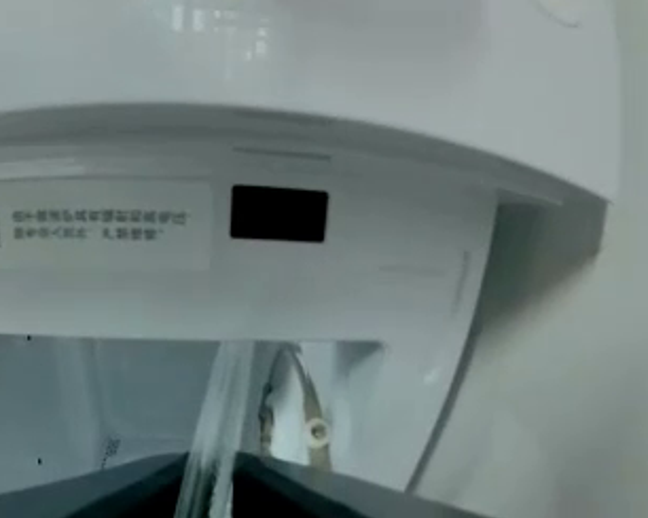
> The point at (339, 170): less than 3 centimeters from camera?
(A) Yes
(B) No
(B) No
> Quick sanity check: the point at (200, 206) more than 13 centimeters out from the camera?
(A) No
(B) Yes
(A) No
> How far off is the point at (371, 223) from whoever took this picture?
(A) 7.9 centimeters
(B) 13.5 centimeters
(A) 7.9 centimeters
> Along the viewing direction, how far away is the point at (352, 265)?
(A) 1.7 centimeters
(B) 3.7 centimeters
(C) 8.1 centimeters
(C) 8.1 centimeters
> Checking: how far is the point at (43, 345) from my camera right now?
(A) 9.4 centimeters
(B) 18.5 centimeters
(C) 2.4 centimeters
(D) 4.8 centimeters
(B) 18.5 centimeters
